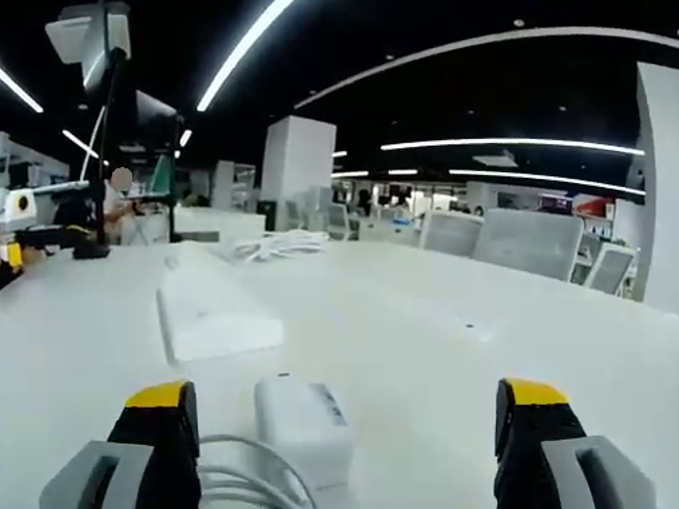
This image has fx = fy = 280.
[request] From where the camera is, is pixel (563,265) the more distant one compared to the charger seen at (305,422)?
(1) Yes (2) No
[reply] (1)
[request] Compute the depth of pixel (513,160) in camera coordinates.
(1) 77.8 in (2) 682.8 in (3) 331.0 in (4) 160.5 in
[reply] (4)
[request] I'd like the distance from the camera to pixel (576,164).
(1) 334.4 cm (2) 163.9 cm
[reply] (1)
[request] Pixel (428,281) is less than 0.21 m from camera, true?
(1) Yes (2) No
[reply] (2)
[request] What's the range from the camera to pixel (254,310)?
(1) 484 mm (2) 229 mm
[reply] (2)
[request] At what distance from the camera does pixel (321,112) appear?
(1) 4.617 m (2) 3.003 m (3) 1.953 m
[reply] (1)
